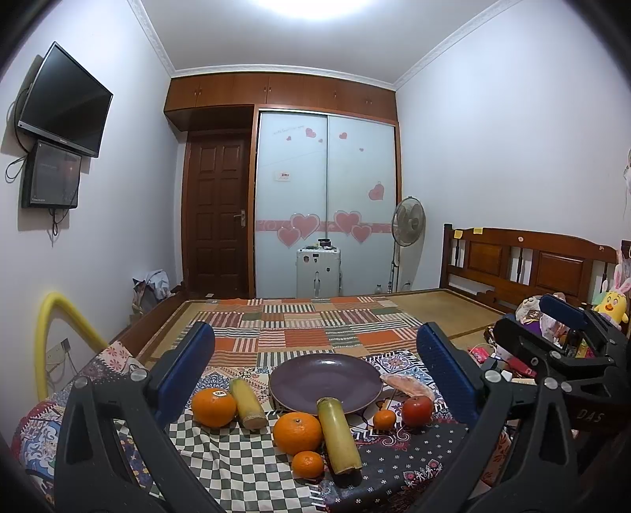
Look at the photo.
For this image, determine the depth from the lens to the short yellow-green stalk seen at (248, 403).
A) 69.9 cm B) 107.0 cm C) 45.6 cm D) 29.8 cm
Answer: D
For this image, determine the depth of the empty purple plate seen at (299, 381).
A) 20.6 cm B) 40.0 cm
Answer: B
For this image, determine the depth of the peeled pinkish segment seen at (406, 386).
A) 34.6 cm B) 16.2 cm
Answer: A
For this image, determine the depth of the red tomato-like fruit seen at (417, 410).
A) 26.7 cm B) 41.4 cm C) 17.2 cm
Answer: A
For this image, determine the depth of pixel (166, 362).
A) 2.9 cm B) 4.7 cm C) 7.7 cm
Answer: C
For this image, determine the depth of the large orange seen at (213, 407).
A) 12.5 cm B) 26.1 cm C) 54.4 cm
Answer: B
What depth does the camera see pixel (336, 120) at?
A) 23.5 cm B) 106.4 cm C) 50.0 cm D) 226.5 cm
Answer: D
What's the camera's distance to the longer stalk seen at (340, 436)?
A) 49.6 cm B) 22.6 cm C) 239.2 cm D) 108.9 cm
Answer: B
